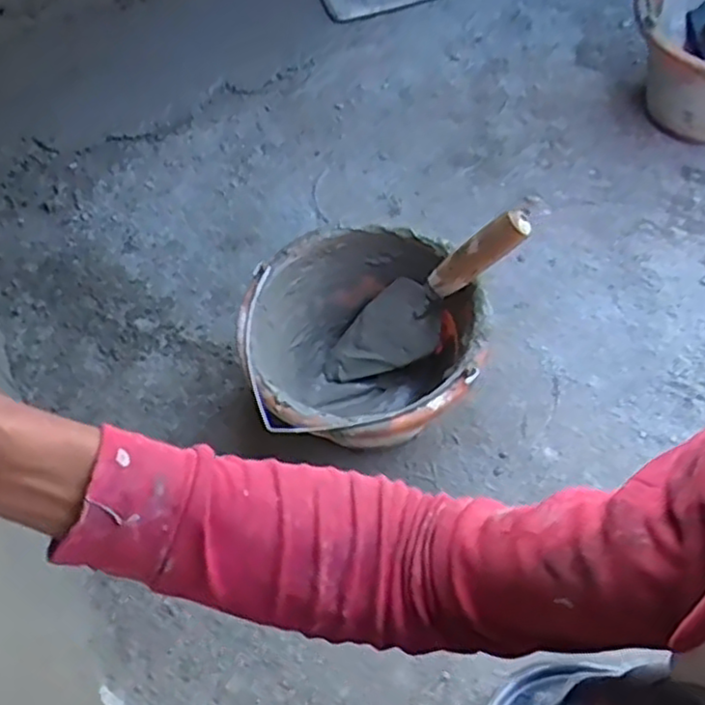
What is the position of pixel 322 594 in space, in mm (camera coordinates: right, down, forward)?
(-16, 124, 374)

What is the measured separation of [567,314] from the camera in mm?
919

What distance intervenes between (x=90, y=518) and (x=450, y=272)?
47.9 cm

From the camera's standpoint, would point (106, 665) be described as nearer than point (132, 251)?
Yes

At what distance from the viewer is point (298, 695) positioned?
2.291 ft

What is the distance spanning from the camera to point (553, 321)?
2.995 ft

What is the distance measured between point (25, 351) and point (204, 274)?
0.810 ft

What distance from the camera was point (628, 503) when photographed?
30.5cm

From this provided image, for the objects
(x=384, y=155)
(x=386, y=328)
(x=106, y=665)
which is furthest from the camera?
(x=384, y=155)

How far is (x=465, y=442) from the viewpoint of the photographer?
827 millimetres

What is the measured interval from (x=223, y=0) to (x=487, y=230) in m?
0.825

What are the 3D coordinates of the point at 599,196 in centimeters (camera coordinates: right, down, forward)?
(34.4, -21.8, 102.0)

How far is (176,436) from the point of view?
859mm

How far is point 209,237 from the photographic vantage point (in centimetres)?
101.6

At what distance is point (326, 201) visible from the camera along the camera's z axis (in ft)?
3.345

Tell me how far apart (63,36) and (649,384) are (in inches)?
43.02

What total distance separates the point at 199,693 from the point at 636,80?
0.987m

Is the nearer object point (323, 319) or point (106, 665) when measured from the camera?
point (106, 665)

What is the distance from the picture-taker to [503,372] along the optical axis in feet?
2.847

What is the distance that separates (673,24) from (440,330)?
513mm

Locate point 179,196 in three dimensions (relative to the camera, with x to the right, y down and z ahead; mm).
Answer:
(-253, -228, 1067)

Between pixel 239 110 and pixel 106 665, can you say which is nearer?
pixel 106 665

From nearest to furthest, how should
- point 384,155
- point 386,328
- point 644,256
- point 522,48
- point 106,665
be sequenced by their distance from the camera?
point 106,665 → point 386,328 → point 644,256 → point 384,155 → point 522,48
